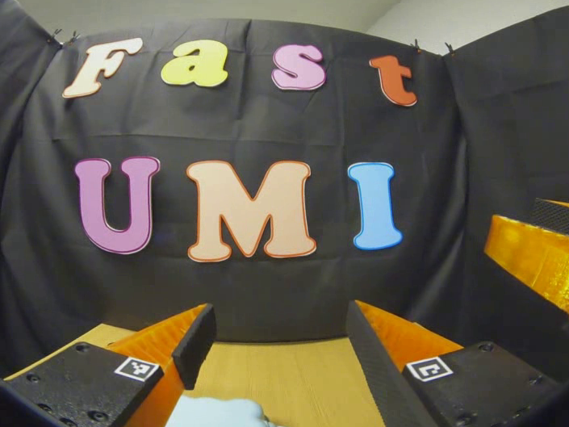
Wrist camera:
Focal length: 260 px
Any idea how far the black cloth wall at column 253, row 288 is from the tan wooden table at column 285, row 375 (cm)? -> ~27.0 cm
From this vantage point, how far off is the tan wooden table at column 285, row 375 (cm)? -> ~49.8 cm
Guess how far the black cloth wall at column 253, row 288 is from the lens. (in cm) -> ~63.6 cm
